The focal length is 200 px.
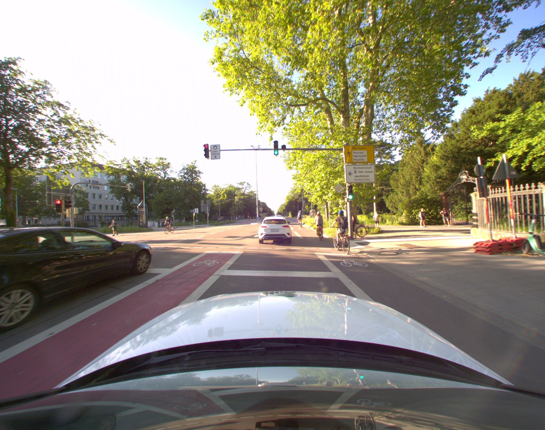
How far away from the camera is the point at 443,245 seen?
26.1ft

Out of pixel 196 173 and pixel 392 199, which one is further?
pixel 196 173

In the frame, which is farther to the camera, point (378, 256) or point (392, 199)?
point (392, 199)

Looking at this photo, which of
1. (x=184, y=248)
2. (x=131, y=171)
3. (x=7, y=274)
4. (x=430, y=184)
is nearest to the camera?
(x=7, y=274)

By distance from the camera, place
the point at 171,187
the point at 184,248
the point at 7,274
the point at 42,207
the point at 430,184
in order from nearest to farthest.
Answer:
the point at 7,274
the point at 184,248
the point at 430,184
the point at 42,207
the point at 171,187

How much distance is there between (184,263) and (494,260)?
904 cm

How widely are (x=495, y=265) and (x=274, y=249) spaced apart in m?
7.04

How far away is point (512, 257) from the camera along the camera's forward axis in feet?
18.3

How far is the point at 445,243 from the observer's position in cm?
841

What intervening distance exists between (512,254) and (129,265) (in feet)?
34.9

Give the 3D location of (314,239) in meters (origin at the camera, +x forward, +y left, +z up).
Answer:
(12.85, -2.42, -1.58)

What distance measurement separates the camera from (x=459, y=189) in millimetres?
23532

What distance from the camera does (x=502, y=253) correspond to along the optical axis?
6.08 meters

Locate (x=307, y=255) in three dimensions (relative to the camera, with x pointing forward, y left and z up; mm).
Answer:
(7848, -1187, -1582)

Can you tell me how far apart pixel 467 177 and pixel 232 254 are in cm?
2133

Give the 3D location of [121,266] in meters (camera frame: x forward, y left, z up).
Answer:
(5.01, 3.80, -1.28)

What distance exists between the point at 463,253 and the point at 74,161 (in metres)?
19.0

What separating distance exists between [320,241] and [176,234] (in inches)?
586

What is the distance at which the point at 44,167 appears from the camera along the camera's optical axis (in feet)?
39.6

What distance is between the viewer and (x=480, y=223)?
9.23 metres

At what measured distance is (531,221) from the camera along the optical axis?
556 centimetres

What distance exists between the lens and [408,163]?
4118 centimetres

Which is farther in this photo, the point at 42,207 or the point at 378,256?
the point at 42,207
